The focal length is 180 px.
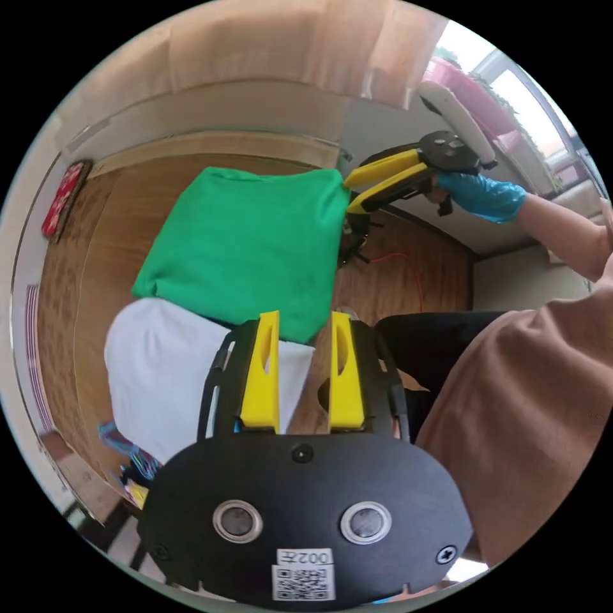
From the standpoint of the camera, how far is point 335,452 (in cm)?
4.6

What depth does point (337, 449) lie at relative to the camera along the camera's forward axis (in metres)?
0.046

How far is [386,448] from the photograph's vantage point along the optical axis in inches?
1.78

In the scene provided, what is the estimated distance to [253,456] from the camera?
0.143ft

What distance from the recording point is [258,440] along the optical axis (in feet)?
0.159

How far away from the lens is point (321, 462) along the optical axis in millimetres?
43

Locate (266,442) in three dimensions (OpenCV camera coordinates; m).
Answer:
(-0.014, 0.042, 0.048)

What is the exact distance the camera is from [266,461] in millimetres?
43

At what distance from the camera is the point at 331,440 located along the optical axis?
0.161ft

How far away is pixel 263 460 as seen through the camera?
0.043 metres

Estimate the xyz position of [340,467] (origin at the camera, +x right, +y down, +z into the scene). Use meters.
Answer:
(0.009, 0.046, 0.042)

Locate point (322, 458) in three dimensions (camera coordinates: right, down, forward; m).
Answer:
(0.004, 0.044, 0.044)
